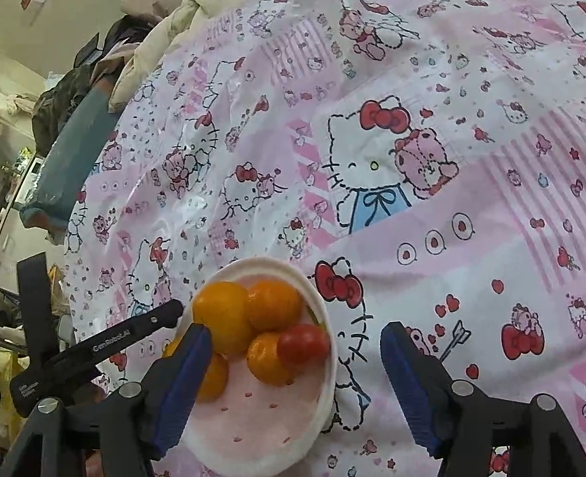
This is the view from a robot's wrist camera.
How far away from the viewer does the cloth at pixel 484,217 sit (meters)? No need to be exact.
~0.18 m
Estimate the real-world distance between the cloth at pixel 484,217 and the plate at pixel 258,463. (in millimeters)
~244 mm
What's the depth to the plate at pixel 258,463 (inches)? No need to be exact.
~8 in
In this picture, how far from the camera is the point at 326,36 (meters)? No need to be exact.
~0.32 m
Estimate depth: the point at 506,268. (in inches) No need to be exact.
~6 in
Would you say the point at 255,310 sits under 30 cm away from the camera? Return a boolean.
True
